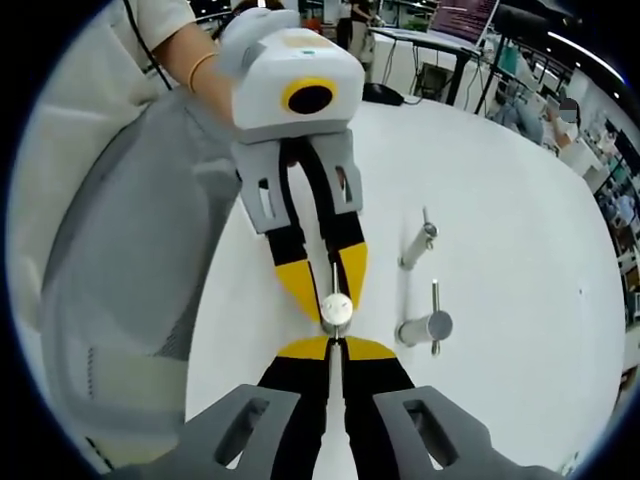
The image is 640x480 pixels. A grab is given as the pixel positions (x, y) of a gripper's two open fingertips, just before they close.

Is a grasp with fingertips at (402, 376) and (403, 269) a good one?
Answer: No

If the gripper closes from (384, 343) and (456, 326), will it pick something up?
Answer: Yes

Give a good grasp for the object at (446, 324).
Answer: [[386, 316], [455, 326]]

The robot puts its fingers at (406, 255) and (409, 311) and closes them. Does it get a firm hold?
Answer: No

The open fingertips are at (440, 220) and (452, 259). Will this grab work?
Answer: No

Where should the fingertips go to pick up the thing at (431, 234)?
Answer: [[393, 263], [438, 237]]

